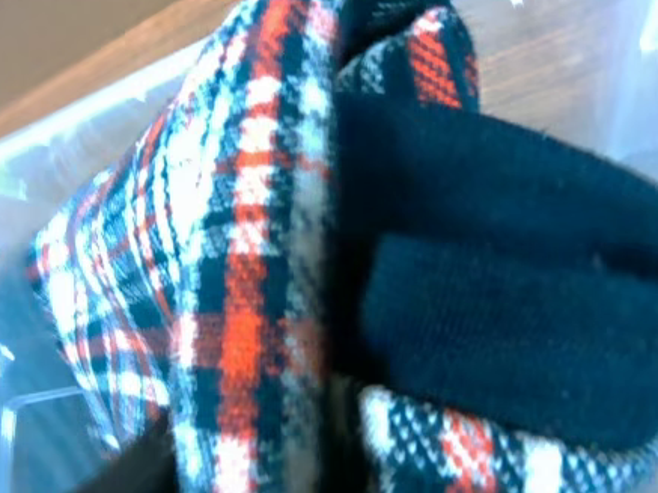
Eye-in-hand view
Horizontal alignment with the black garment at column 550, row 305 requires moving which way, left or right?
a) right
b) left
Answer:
a
